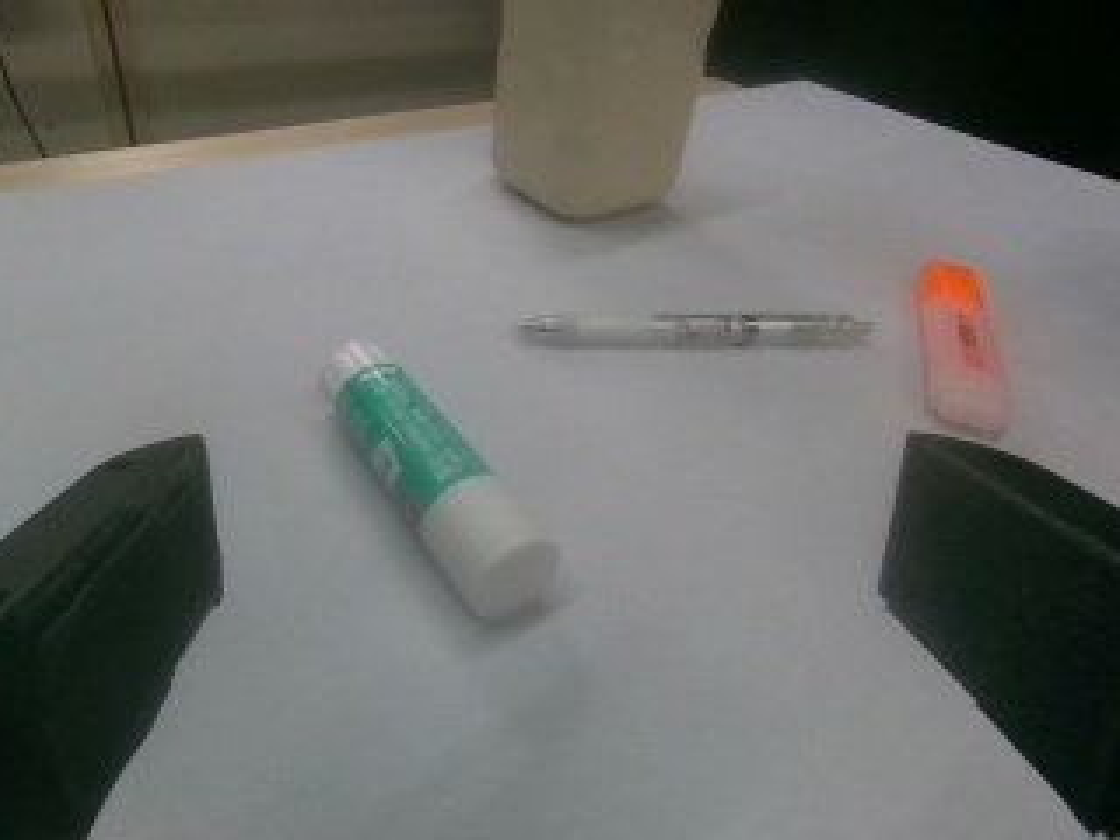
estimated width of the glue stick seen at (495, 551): 2 centimeters
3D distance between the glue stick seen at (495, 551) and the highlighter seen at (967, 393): 20 centimeters
